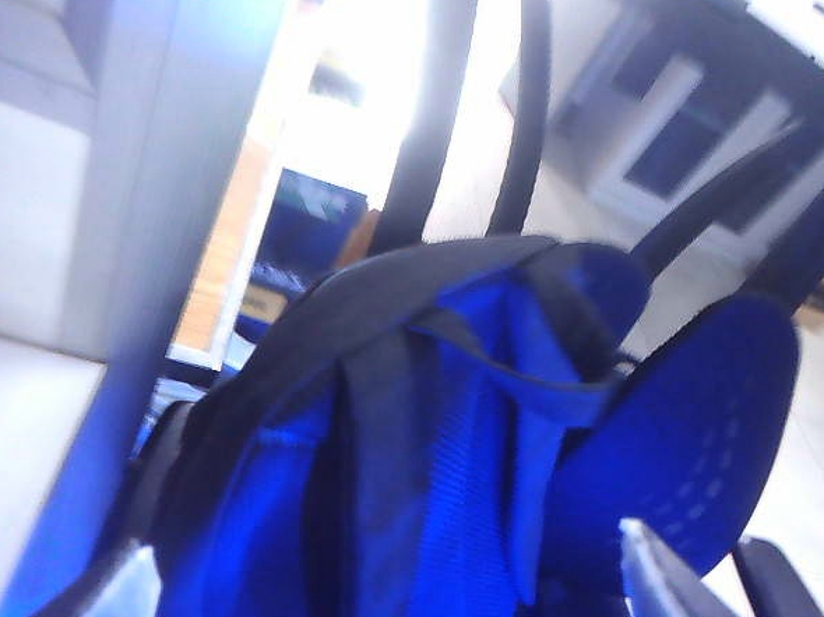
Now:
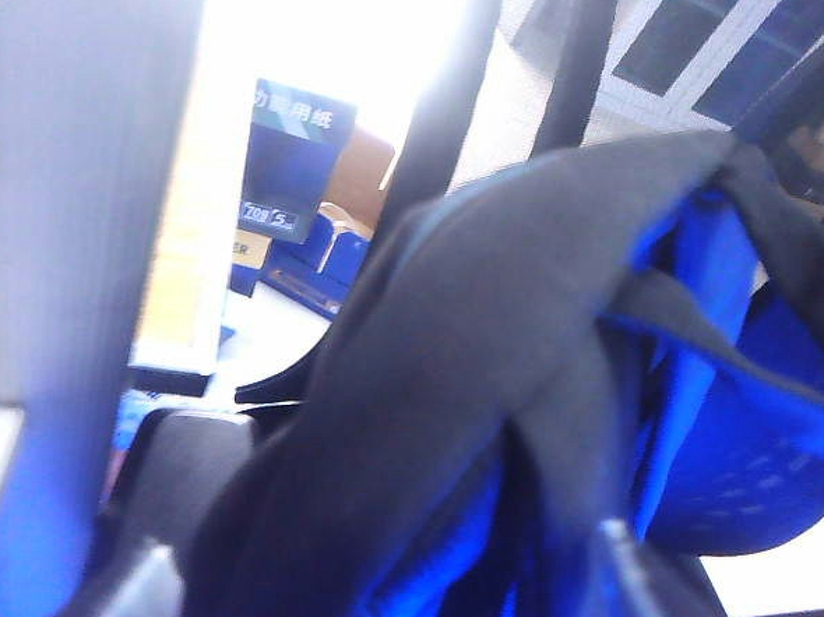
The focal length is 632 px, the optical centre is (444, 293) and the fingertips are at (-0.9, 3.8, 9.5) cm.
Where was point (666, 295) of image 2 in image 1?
[448, 320]
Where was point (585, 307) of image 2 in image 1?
[392, 320]
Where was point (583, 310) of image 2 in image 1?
[390, 321]
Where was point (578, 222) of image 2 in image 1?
[401, 280]
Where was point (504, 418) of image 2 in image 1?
[335, 358]
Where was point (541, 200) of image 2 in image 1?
[386, 268]
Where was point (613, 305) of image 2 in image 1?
[412, 321]
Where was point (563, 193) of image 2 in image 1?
[400, 266]
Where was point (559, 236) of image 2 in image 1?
[387, 286]
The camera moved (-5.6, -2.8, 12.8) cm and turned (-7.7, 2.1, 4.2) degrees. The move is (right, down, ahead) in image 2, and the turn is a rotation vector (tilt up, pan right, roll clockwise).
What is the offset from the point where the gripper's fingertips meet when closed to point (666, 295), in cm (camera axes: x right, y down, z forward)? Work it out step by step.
In image 1: (448, 320)
Lens distortion: small
Without the rotation = (448, 320) rotated by (7.7, -2.1, -4.2) degrees = (424, 235)
Shift in x = 424 - 666 = -242 px
Pixels from centre = 424 - 444 = -20 px
Depth = (focal length * move right - pixels from centre * move ahead) / shift = (632 * (-5.6) - (-20) * 12.8) / (-242) = (-3539.2 - (-256)) / (-242) = -3283.2 / (-242) = 13.6 cm
Right of the camera = (x - centre x) * depth / focal length = (666 - 444) * 13.6 / 632 = 4.8 cm
Down from the camera = (y - centre y) * depth / focal length = (295 - 293) * 13.6 / 632 = 0.0 cm
Offset = (right, down, depth) - fingertips = (4.8, 0.0, 13.6) - (-0.9, 3.8, 9.5) = (5.7, -3.8, 4.1) cm
Between the fingers? no
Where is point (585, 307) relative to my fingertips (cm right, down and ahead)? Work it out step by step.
In image 1: (392, 320)
Lens distortion: small
Without the rotation = (392, 320) rotated by (7.7, -2.1, -4.2) degrees = (367, 240)
Shift in x = 367 - 585 = -218 px
Pixels from centre = 367 - 444 = -77 px
Depth = (focal length * move right - pixels from centre * move ahead) / shift = (632 * (-5.6) - (-77) * 12.8) / (-218) = (-3539.2 - (-985.6)) / (-218) = -2553.6 / (-218) = 11.7 cm
Right of the camera = (x - centre x) * depth / focal length = (585 - 444) * 11.7 / 632 = 2.6 cm
Down from the camera = (y - centre y) * depth / focal length = (307 - 293) * 11.7 / 632 = 0.3 cm
Offset = (right, down, depth) - fingertips = (2.6, 0.3, 11.7) - (-0.9, 3.8, 9.5) = (3.5, -3.5, 2.2) cm
Between the fingers? no
